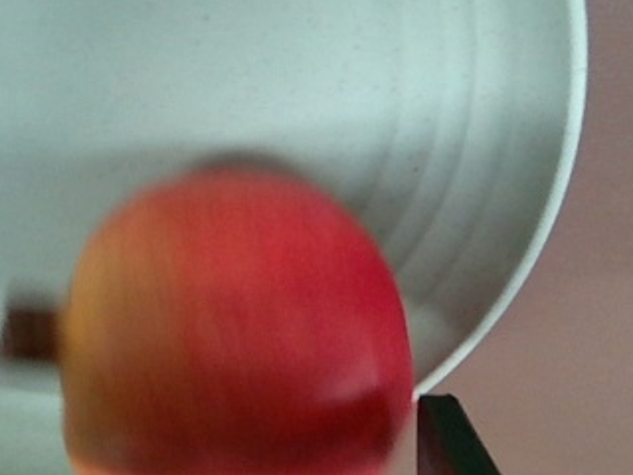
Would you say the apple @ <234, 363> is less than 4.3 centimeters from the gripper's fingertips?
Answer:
yes
